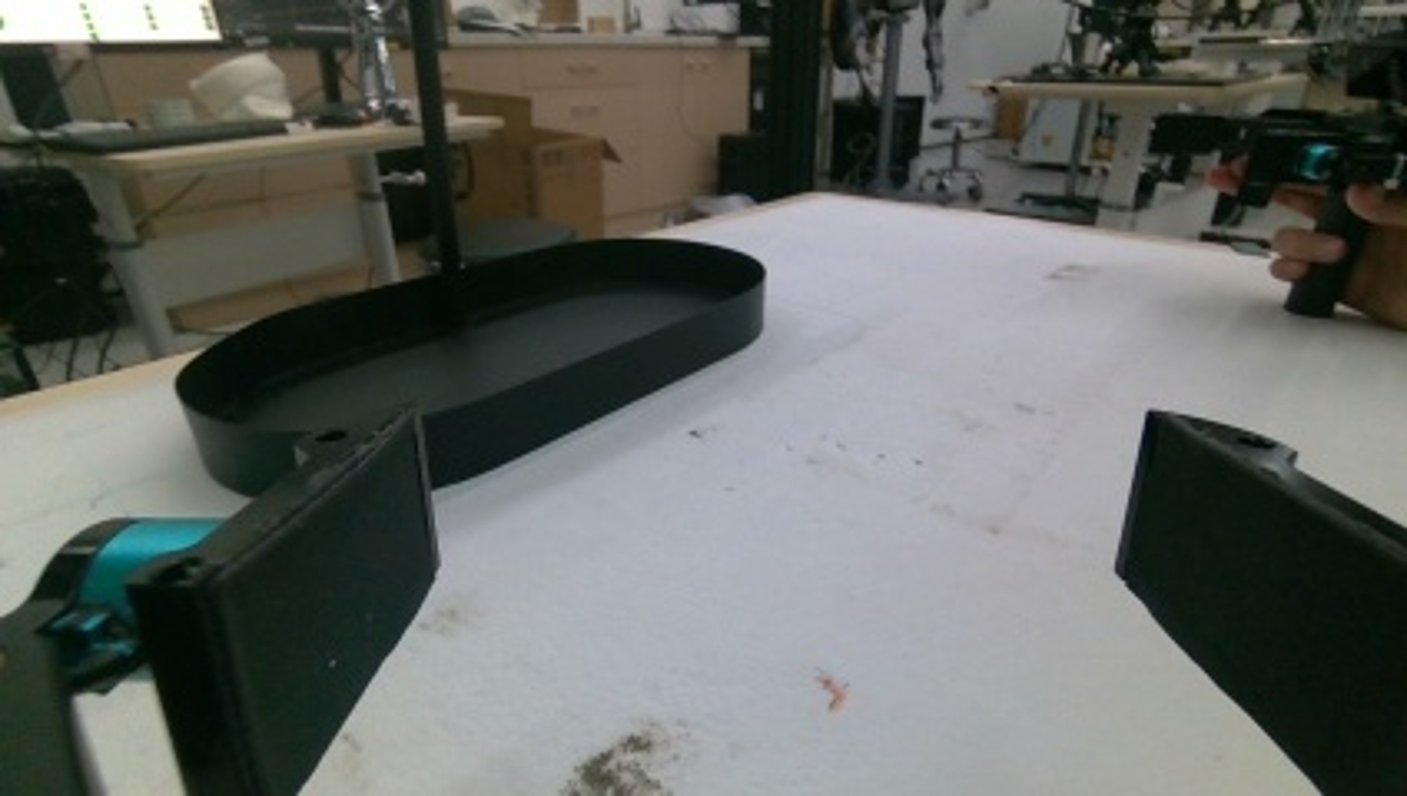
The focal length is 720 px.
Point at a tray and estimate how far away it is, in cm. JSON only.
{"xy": [516, 343], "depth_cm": 38.9}
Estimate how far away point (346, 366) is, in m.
0.356
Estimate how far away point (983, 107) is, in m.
3.916
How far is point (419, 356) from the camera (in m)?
0.371
